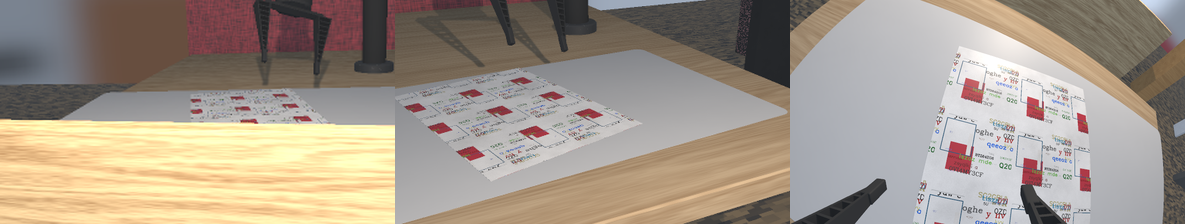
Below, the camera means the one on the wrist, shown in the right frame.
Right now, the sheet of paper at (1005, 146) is 0.107 m from the gripper tips.
